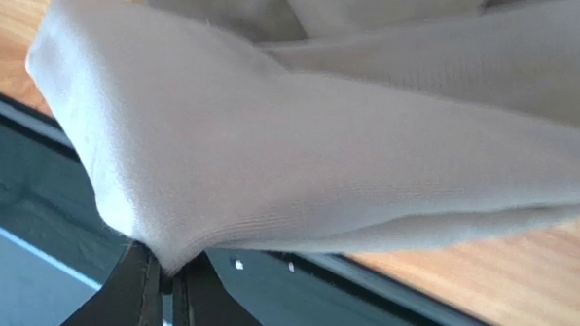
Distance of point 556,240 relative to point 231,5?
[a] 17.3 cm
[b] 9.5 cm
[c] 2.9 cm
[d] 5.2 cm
[a]
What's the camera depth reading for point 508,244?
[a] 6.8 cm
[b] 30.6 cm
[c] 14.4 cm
[b]
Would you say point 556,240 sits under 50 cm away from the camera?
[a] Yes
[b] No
[a]
